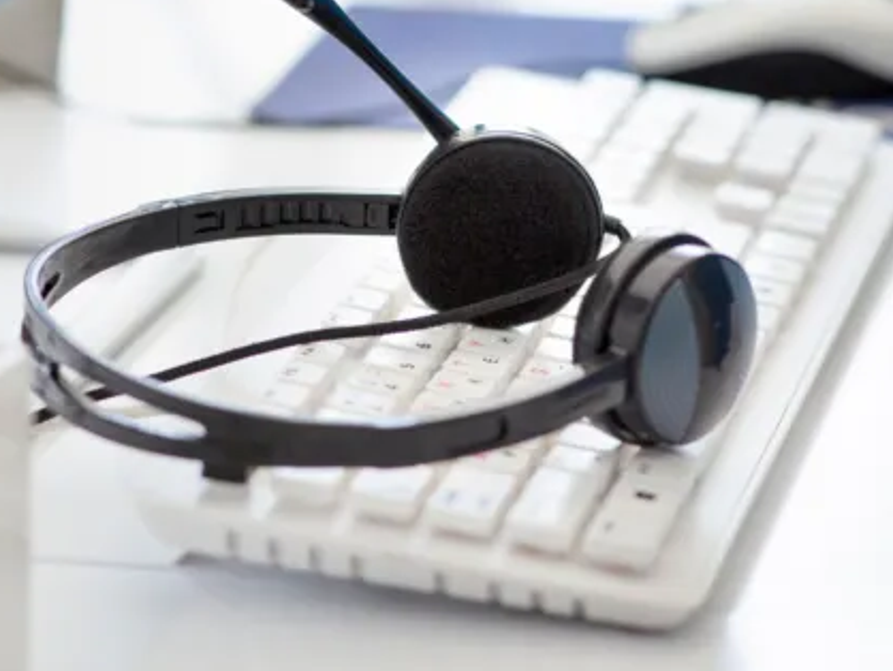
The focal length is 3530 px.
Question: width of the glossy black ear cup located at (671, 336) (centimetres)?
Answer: I'd estimate 6 cm.

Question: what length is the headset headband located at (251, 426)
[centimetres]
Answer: I make the headset headband located at (251, 426) about 16 cm.

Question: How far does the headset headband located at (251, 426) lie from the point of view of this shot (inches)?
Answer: 35 in from the camera.

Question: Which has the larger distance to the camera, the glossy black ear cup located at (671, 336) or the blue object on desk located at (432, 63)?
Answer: It's the blue object on desk.

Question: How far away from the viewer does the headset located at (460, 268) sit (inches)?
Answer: Looks like 41 in.

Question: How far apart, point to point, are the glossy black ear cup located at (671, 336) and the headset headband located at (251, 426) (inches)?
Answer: Somewhere around 5 in.

